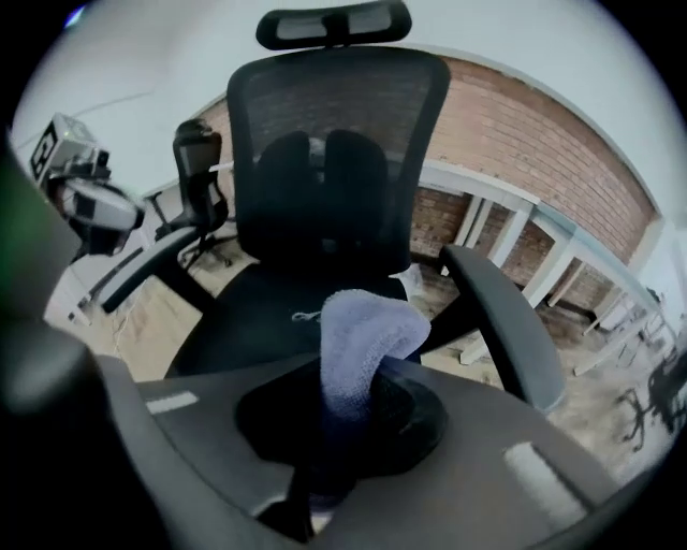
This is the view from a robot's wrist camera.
[INFO] closer: the seat near (268, 313) or the spot at (439, 276): seat near (268, 313)
[INFO] depth order the spot at (243, 316) vs the spot at (413, 135) - farther: spot at (243, 316)
[INFO] farther from lens, the spot at (444, 191) or the spot at (222, 366): spot at (444, 191)
